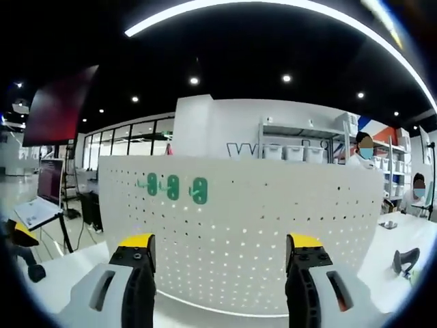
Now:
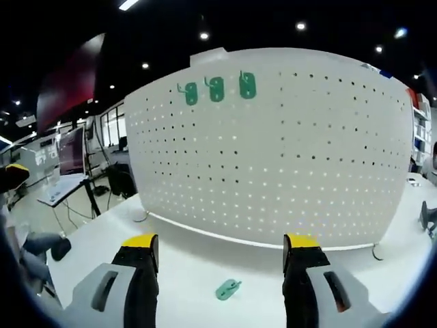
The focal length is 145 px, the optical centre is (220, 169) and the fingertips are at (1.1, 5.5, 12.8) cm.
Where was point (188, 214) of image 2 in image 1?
[163, 277]
